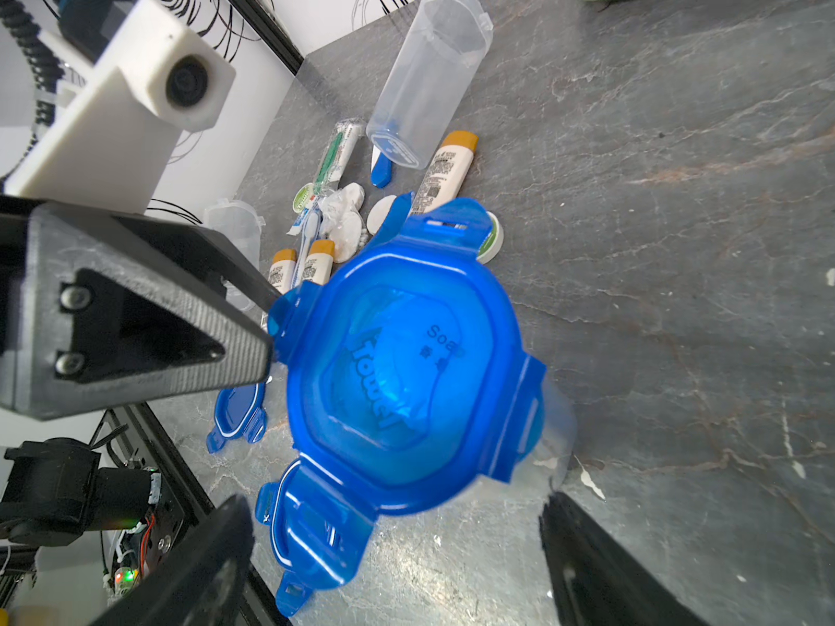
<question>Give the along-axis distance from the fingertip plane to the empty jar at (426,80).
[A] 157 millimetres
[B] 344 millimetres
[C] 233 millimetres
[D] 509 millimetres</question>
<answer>B</answer>
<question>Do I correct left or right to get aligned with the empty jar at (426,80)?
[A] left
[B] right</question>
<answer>B</answer>
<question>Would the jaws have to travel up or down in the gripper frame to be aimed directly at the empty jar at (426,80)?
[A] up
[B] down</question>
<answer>A</answer>
